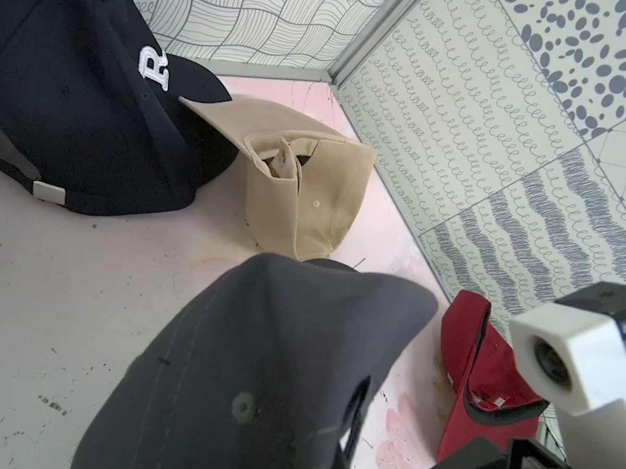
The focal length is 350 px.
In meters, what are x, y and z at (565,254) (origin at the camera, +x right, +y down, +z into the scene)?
(0.402, 0.031, 0.554)

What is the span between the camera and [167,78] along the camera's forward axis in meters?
0.354

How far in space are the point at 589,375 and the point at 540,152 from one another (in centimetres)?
52.5

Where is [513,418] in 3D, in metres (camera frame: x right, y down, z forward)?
(0.274, 0.236, 0.466)

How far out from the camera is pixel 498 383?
1.696 feet

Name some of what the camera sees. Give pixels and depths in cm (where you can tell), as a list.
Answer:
- black cap [64, 83]: 24.6 cm
- red cap [474, 368]
- tan cap [308, 190]

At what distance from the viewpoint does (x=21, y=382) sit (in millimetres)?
216

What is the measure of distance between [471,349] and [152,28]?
0.505 meters

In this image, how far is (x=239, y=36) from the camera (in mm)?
486

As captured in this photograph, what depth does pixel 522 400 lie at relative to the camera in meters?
0.486

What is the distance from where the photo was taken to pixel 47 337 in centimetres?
23.4

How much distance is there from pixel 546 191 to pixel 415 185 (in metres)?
0.216

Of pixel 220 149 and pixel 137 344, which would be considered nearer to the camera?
pixel 137 344

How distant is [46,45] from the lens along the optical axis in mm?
228

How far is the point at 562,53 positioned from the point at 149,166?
0.562 metres

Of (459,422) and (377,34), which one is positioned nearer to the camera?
(459,422)

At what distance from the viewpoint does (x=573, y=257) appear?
1.800ft

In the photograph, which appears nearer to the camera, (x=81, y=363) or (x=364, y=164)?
(x=81, y=363)
